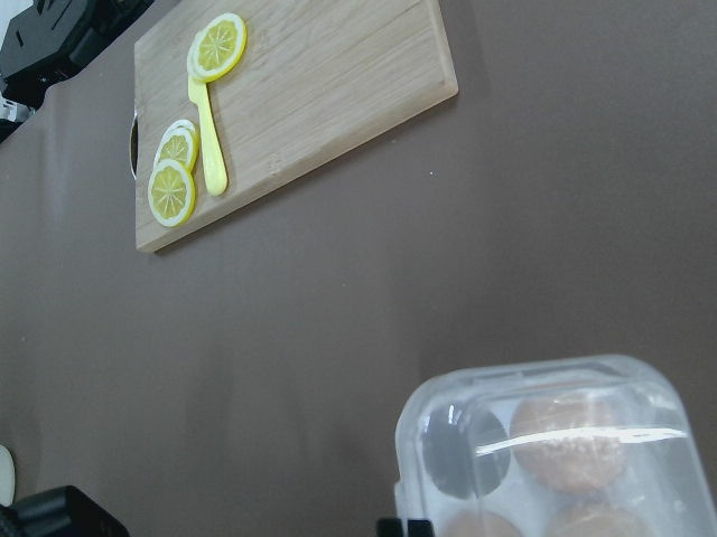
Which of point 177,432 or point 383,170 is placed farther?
point 177,432

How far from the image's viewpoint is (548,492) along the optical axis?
222 millimetres

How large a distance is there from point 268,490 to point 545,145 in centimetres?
28.5

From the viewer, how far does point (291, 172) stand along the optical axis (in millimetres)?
385

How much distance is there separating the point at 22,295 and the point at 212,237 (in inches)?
15.22

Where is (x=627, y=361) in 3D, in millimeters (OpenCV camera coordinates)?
(123, 44, 238)

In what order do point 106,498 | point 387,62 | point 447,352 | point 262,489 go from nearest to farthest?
point 447,352, point 387,62, point 262,489, point 106,498

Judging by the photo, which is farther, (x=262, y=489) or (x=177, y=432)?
(x=177, y=432)

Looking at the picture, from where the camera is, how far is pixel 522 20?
304 millimetres

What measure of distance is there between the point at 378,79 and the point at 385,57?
15mm

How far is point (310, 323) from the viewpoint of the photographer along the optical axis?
0.362m

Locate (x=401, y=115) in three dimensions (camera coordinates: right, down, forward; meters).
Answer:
(0.027, -0.098, 0.336)

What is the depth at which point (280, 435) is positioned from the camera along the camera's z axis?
1.179 feet

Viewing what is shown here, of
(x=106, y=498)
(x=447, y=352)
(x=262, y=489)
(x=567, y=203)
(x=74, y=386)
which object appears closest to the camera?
(x=567, y=203)

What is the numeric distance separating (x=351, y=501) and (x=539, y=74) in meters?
0.275

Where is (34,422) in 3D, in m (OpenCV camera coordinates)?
(-0.370, 0.177, 0.586)

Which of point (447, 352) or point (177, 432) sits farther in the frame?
point (177, 432)

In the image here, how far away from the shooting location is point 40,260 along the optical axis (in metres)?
0.655

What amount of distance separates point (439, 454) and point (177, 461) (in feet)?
0.897

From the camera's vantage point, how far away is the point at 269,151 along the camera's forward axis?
1.293 feet

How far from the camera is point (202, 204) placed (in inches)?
17.07

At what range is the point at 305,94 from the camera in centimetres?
38.1

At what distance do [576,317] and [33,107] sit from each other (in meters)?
0.890
